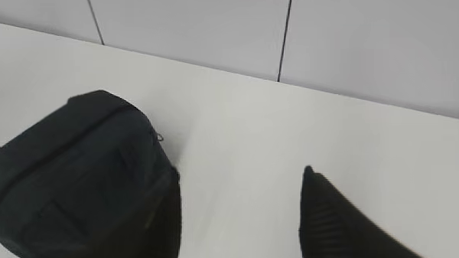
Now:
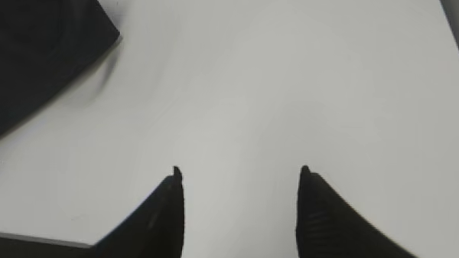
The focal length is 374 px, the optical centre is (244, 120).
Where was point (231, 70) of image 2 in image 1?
[269, 222]
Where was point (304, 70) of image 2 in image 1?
hidden
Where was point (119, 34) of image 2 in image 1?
[178, 173]
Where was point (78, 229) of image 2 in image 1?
out of view
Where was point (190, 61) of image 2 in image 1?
[235, 208]
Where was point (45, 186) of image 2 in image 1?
out of view
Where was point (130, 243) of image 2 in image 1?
on the gripper
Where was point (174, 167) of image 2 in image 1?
out of view
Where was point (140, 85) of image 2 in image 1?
[190, 231]
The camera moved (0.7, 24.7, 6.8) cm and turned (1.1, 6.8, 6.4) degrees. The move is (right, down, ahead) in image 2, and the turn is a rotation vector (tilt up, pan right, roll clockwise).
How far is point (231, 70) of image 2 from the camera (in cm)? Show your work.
In image 1: (269, 222)
Lens distortion: small
Corrected for the turn = (269, 222) rotated by (-1.1, -6.8, -6.4) degrees = (236, 229)
Parallax in y = 229 - 70 = 159 px
Pixels from centre = 229 - 120 = 109 px
Depth = (focal length · move down - pixels from centre · move ahead) / parallax = (374 · 24.7 - 109 · 6.8) / 159 = (9237.8 - 741.2) / 159 = 8496.6 / 159 = 53.4 cm
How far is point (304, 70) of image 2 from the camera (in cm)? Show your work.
In image 1: hidden, so can't triangulate
Estimated depth ≈ 54.7 cm
